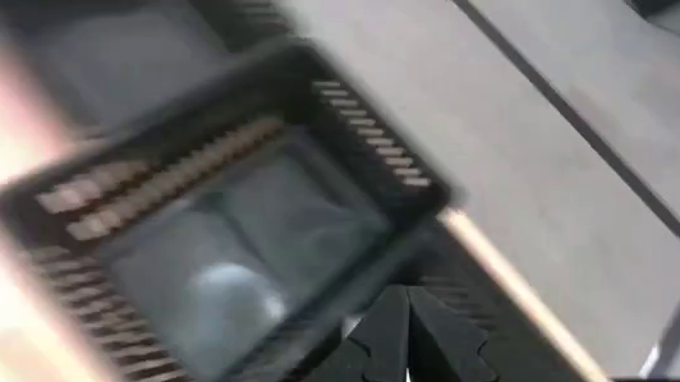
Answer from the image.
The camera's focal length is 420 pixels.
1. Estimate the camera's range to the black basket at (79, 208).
That's 0.170 m.
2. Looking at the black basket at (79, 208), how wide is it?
Best guess: 0.113 m.
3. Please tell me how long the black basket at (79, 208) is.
Around 0.160 m, longest side.
